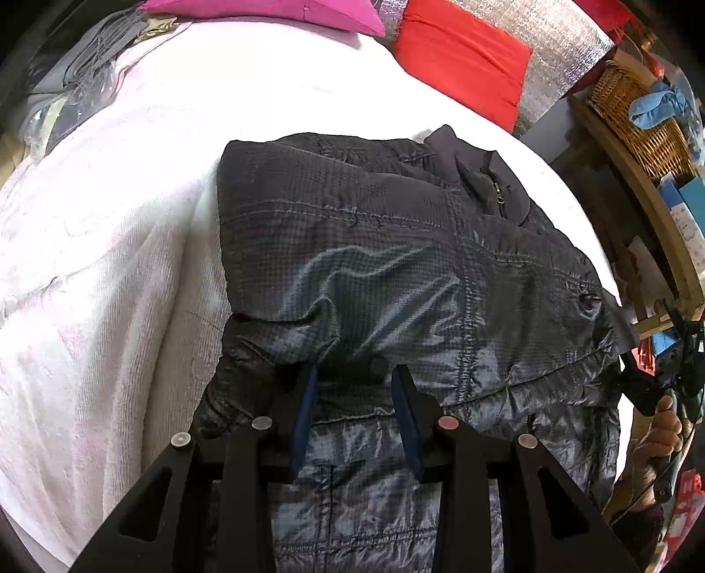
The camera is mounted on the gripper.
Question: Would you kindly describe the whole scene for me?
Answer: A black, slightly shiny jacket lies on a bed or similar surface covered with a white cloth, with dark gripper fingers reaching in from the bottom edge. Red, magenta and silvery cushions sit at the far end, and a wicker basket and other items are off to the right. A hand is also visible at the right, close to a dark piece of equipment.

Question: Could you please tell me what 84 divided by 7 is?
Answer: 84 divided by 7 is 12.

Question: Which sits closer to the camera, pixel (328, 318) or pixel (220, 291), in this frame?
Answer: The nearer one is pixel (328, 318).

Question: i need the depth for pixel (558, 183)
Round it.
Answer: I'd say 49 centimetres.

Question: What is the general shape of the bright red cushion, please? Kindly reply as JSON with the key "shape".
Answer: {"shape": "rectangular"}

Question: How far is pixel (127, 361) from where the picture was taken? Round it.
Answer: It's 11 centimetres away.

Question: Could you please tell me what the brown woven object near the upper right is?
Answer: A wicker basket

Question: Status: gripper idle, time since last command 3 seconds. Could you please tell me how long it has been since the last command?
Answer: 3 seconds

Question: Depth of the dark quilted jacket located at (388, 273) from the viewer? Round it.
Answer: Around 13 centimetres.

